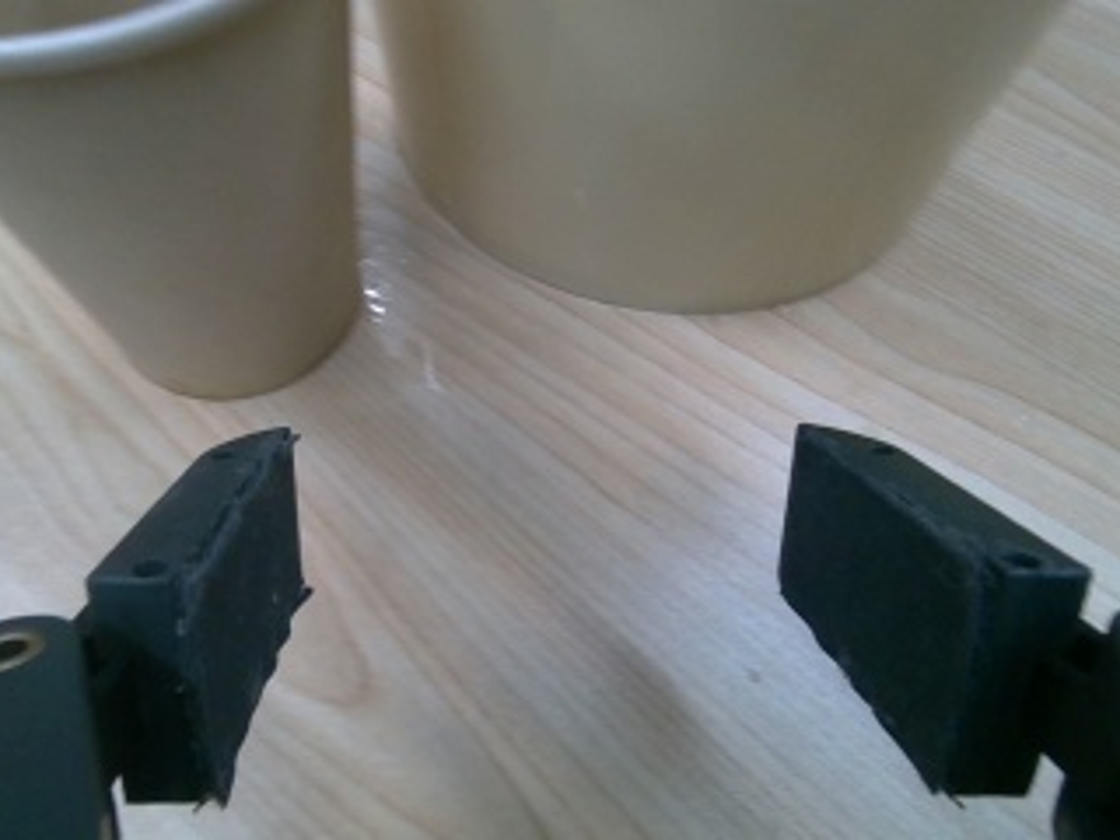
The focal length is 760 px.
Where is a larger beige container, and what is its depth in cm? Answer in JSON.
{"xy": [684, 148], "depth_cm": 12.7}
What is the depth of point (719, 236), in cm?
14.3
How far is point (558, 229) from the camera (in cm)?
15.2
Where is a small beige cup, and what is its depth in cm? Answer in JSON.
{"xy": [138, 120], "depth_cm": 8.8}
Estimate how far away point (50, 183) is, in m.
0.094
